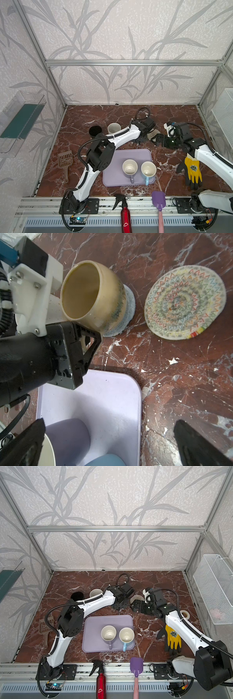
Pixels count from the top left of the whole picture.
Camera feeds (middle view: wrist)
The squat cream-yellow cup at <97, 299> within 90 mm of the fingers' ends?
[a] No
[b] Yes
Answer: [a]
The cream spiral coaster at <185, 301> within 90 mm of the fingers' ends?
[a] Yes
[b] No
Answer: [b]
